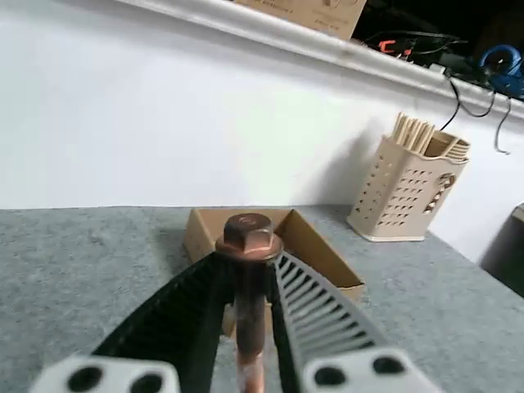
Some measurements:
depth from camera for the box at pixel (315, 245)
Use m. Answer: 0.503
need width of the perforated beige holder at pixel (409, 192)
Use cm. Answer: 15.0
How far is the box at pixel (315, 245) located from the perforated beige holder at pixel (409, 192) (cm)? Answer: 22.4
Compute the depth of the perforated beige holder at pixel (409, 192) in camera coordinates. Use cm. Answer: 62.2
